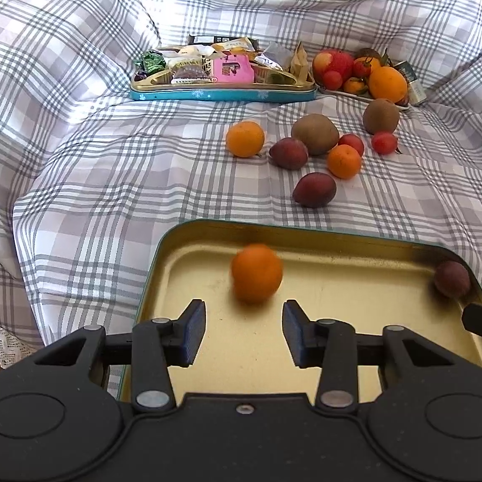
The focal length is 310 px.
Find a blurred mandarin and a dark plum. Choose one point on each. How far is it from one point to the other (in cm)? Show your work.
Blurred mandarin: pixel (257, 273), depth ≈ 23.3 cm
Dark plum: pixel (452, 278), depth ≈ 26.3 cm
Offset in the image plane ≈ 20.0 cm
Depth offset = 26.3 - 23.3 = 3.0 cm
Total distance = sqrt(offset in the image plane^2 + depth offset^2) = sqrt(20.0^2 + 3.0^2) = 20.2 cm
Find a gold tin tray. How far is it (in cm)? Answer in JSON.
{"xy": [370, 310], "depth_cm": 26.0}
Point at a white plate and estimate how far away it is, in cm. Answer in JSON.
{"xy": [355, 96], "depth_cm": 48.3}
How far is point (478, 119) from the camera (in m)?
0.41
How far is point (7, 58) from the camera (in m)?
0.25
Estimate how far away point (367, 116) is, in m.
0.41
